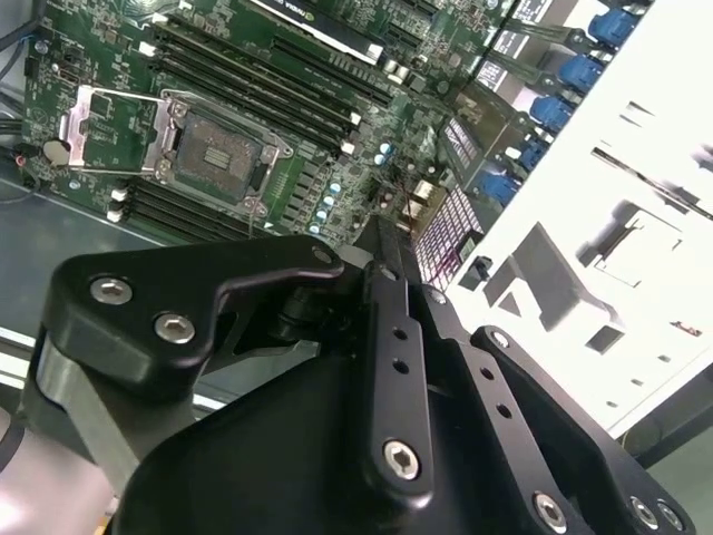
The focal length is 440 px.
<question>Who's farther from the camera here, the spot at pixel (187, 311) or the socket located at (218, 155)?</question>
<answer>socket located at (218, 155)</answer>
<question>Which is the far one, the spot at pixel (118, 194) or the spot at pixel (552, 297)?</question>
<answer>spot at pixel (118, 194)</answer>
<question>Give the 3D distance separating the socket located at (218, 155) and the spot at pixel (552, 297). (in centimeters)</question>
<answer>26.0</answer>
<question>How far is the spot at pixel (498, 51) located from the spot at pixel (118, 194), in centimeters?</question>
<answer>29.5</answer>
<question>Is the spot at pixel (498, 51) at less than 10 centimeters from the camera?</question>
<answer>no</answer>
<question>Checking: how far is the spot at pixel (383, 368) from the spot at pixel (652, 279), in centimeters?</question>
<answer>42.8</answer>
<question>Please tell me the depth of the spot at pixel (383, 368) as seen from the camera. (in centimeters)</question>
<answer>7.9</answer>
